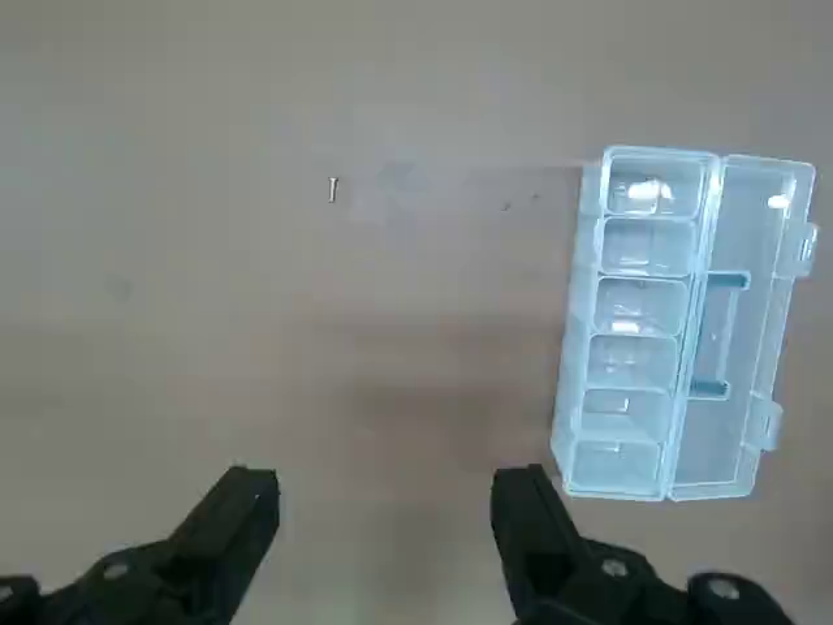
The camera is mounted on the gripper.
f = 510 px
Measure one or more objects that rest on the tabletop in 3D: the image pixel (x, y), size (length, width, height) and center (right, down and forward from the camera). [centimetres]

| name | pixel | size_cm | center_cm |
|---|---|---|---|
| clear plastic compartment box | [686, 266] | [37.7, 23.7, 9.7] | [28.3, 2.2, 54.3] |

